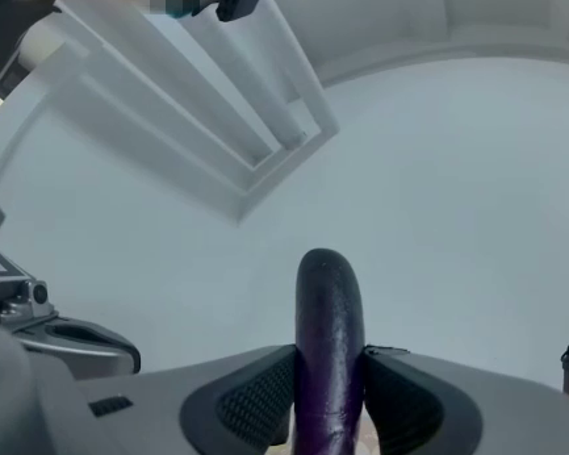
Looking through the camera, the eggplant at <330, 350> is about 0.09 metres away.
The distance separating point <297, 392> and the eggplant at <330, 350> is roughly 0.03 metres.
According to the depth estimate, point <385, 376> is 0.07 metres from the camera.
